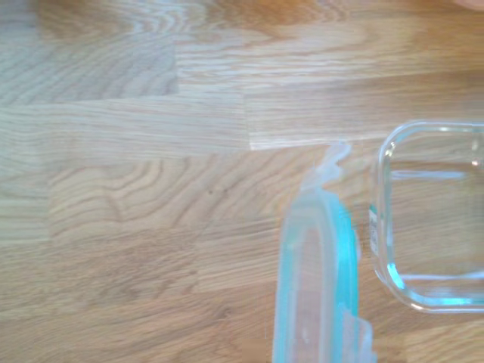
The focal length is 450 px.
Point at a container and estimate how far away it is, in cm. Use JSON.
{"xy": [427, 207], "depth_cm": 36.8}
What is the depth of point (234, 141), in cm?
35.6
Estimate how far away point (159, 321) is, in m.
0.326
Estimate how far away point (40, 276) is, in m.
0.321
